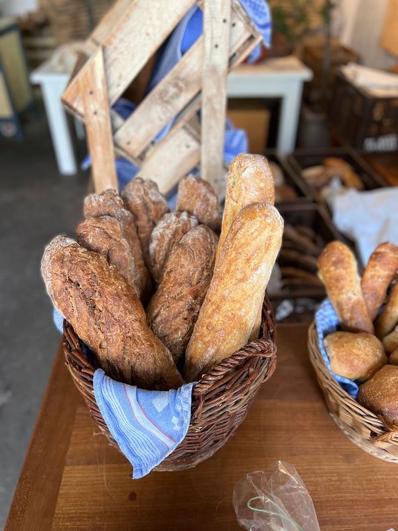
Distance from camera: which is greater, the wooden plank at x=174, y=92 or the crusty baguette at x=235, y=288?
wooden plank
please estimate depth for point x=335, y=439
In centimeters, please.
105.4
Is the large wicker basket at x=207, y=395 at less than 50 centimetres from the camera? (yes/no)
No.
